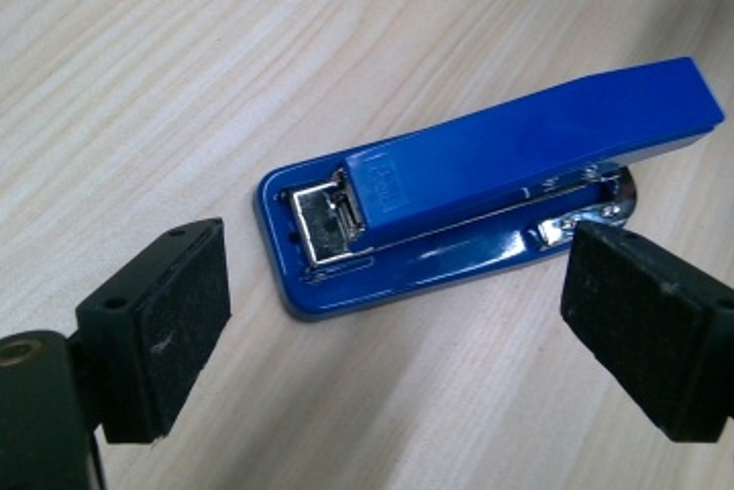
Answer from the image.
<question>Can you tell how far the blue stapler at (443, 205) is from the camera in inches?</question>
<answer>About 4.6 inches.</answer>
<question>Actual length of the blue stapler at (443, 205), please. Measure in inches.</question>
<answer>About 5.4 inches.</answer>
